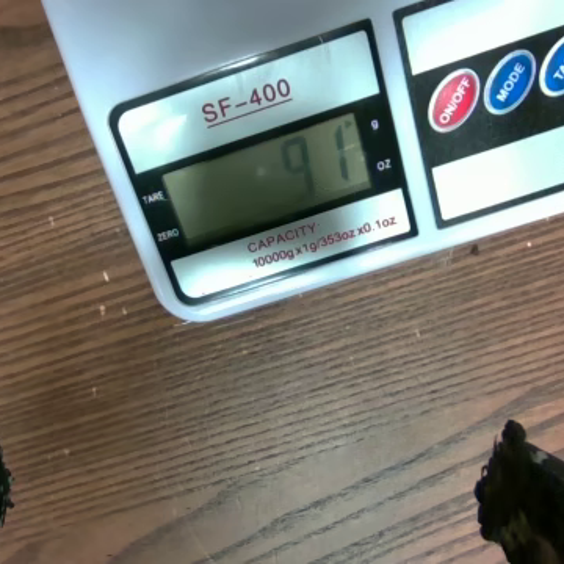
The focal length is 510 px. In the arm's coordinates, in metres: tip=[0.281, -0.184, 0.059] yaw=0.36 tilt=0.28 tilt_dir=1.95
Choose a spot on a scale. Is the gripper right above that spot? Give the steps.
Scale: at (336, 135)
Where the gripper would land: (254, 351)
Gap right in the picture ≈ 0.020 m
Gap up in the picture ≈ 0.064 m
Picture right, in the arm's axes = (cos(yaw), sin(yaw)) = (cos(0.36), sin(0.36)) = (0.936, 0.352)
Picture up, in the arm's axes = (-sin(yaw), cos(yaw)) = (-0.352, 0.936)
Move = gap right * picture right + gap up * picture up = 0.020 * (0.936, 0.352) + 0.064 * (-0.352, 0.936) = (-0.004, 0.067) m
Goal = tip + move = (0.281, -0.184) + (-0.004, 0.067) = (0.277, -0.117) m
Length of the move = sqrt((-0.004)^2 + 0.067^2) = 0.067 m
Lined up (within 0.02 m)? 0.067 >= 0.02, so no
